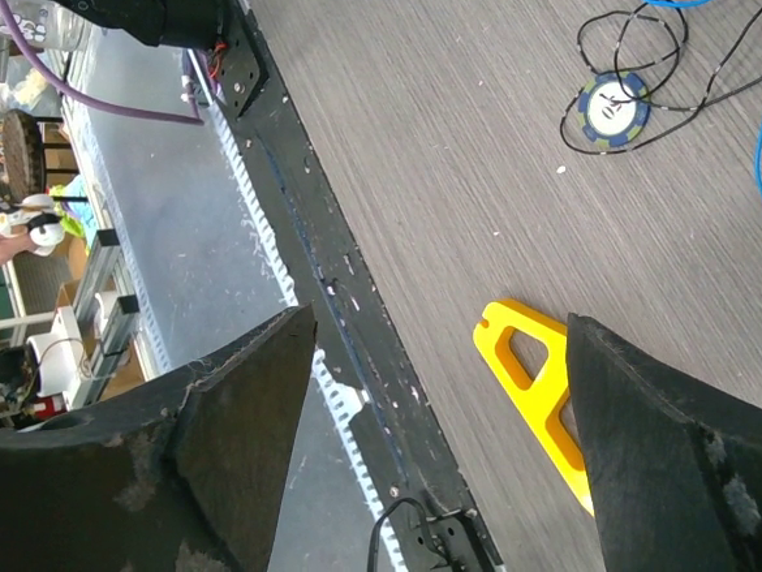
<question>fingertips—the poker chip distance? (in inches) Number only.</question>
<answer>7.6</answer>
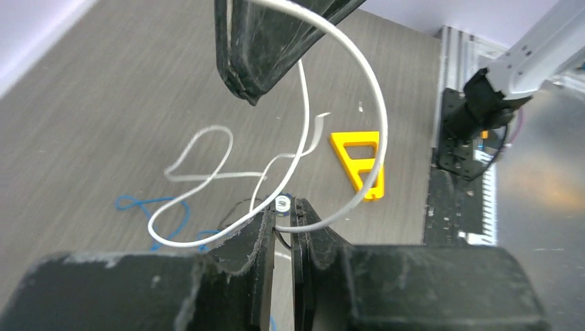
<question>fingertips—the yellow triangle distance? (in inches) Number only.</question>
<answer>15.3</answer>
